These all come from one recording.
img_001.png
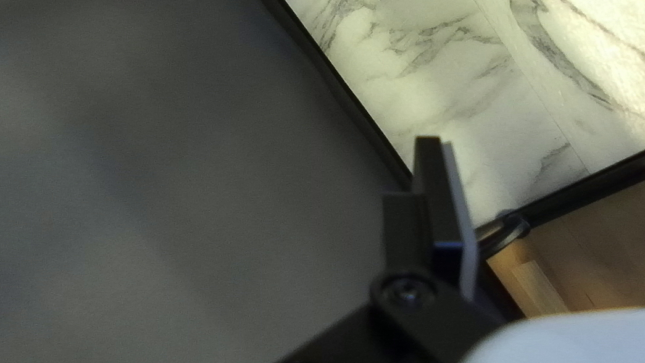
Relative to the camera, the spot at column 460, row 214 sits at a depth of twelve centimetres.
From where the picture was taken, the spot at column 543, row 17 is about fifty-eight centimetres away.
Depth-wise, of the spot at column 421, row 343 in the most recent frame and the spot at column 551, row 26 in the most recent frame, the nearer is the spot at column 421, row 343 in the most recent frame.
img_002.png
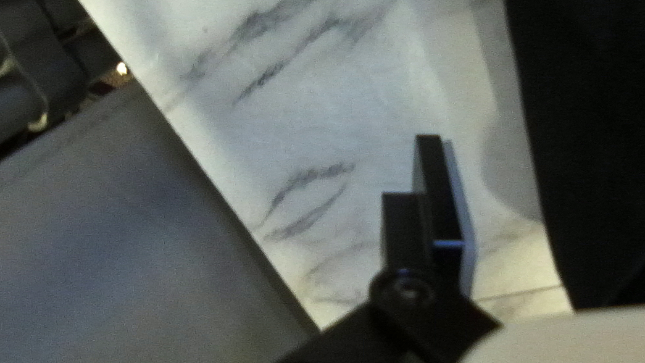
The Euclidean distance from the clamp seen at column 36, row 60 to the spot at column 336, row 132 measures eleven centimetres.
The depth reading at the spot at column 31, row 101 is twenty-five centimetres.
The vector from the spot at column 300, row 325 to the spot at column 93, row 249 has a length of ten centimetres.
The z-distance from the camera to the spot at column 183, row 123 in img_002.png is twenty-six centimetres.
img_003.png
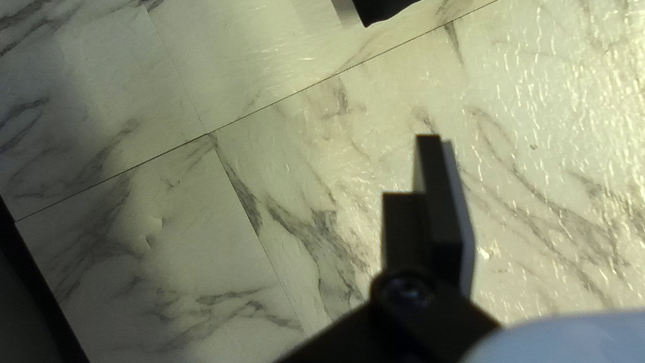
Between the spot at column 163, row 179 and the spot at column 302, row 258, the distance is eleven centimetres.
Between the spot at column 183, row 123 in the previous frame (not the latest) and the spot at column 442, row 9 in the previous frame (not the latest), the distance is eleven centimetres.
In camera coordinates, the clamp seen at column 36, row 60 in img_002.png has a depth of twenty-five centimetres.
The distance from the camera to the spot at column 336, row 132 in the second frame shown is twenty-three centimetres.
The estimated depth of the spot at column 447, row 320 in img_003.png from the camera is ten centimetres.
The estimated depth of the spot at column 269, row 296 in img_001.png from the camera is fifty-one centimetres.
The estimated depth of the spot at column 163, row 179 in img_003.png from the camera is forty-seven centimetres.
